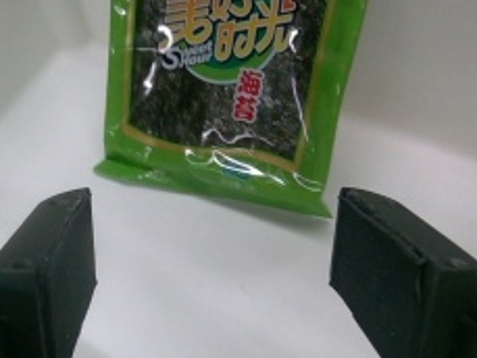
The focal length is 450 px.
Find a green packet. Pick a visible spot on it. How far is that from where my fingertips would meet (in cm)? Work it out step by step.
Where the fingertips would meet: pixel (224, 234), depth ≈ 11.2 cm
Green packet: pixel (236, 28), depth ≈ 18.0 cm
Ahead = object depth − fingertip depth = 18.0 − 11.2 = 6.8 cm
Right of the fingertips ≈ 1.0 cm
Down from the fingertips ≈ -7.8 cm
Distance = √(ahead² + right² + down²) = √(6.8² + 1.0² + (-7.8)²) = 10.4 cm
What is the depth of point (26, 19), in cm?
24.7
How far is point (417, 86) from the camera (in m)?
0.197
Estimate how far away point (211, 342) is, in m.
0.183
